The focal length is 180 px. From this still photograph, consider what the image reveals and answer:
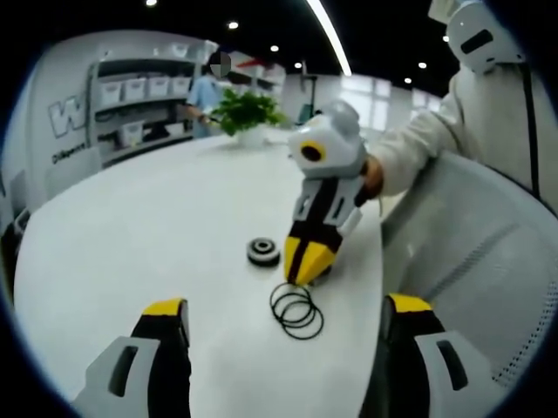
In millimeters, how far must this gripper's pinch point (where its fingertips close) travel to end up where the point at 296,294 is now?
80

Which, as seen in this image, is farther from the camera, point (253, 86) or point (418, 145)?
point (253, 86)

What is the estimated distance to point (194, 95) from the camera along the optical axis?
49.19 inches

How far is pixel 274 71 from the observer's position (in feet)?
11.36

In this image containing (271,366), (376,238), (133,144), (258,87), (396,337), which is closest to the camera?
(396,337)

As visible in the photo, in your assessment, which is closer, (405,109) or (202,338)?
(202,338)

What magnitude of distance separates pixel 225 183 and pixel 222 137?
1.03 metres

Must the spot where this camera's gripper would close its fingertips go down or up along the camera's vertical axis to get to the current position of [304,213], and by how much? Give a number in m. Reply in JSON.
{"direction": "up", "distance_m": 0.059}

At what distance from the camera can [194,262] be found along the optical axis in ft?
0.71

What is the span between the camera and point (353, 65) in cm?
329.2

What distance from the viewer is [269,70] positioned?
3356mm

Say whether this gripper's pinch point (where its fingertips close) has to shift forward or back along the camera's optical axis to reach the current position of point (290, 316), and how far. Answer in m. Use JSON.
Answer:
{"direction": "forward", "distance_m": 0.050}

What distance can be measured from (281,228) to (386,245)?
0.21 meters

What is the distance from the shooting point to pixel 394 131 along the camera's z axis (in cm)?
25.0

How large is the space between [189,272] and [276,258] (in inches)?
4.41

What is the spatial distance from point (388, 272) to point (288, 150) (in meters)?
0.76

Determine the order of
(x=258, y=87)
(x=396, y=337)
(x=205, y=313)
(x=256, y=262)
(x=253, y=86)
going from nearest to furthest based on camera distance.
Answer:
(x=396, y=337) → (x=205, y=313) → (x=256, y=262) → (x=253, y=86) → (x=258, y=87)

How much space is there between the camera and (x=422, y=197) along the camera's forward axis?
10.13 inches

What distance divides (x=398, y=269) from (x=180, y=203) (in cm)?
42.8

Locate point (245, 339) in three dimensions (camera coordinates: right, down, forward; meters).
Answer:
(-0.035, 0.115, 0.139)

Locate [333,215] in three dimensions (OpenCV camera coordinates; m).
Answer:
(0.052, 0.001, 0.187)

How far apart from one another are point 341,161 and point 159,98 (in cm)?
232.7

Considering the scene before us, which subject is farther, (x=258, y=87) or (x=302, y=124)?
(x=258, y=87)

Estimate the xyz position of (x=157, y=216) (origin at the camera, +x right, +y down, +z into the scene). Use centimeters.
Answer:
(-24.2, 0.4, 29.8)

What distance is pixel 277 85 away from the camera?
12.226 ft

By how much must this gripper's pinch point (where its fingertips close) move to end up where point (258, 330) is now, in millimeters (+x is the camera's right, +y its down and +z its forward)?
(-27, 51, 34)

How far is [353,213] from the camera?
178 mm
